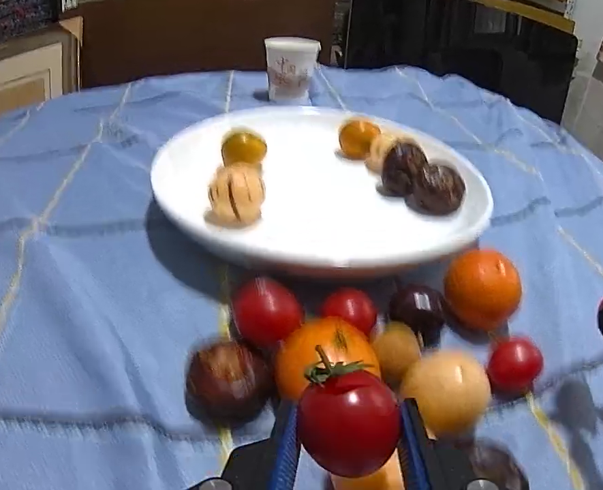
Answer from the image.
Estimate the camera's range to pixel (63, 346). I need it in inches. Format: JSON

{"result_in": 7.9}

distance from camera to pixel (12, 247), in inches? Format: JSON

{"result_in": 10.5}

which is deeper pixel (477, 321) or pixel (332, 358)
Format: JSON

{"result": "pixel (477, 321)"}

Check which of pixel (238, 240) and pixel (97, 473) is farther from the camera. Format: JSON

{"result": "pixel (238, 240)"}

